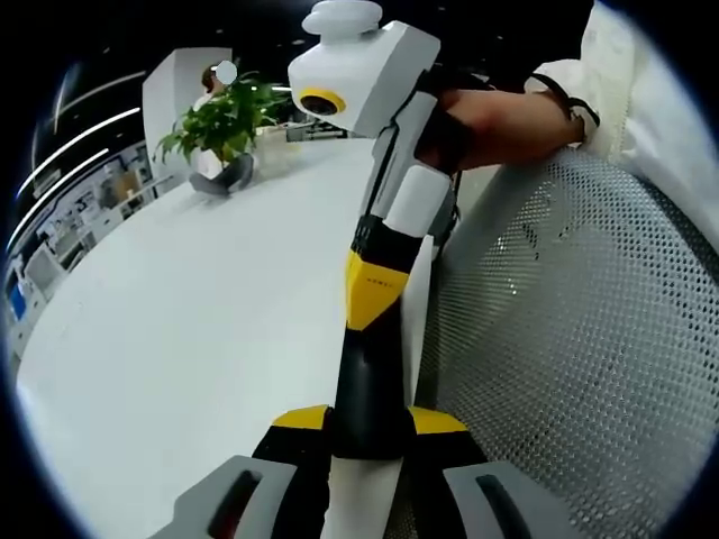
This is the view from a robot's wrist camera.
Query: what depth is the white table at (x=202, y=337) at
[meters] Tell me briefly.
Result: Approximately 0.163 meters.
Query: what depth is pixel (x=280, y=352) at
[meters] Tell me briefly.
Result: Approximately 0.157 meters.
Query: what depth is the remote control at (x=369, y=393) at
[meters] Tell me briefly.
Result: Approximately 0.110 meters.
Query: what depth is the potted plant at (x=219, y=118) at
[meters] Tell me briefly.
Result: Approximately 0.385 meters.
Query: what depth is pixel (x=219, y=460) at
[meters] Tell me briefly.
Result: Approximately 0.091 meters.
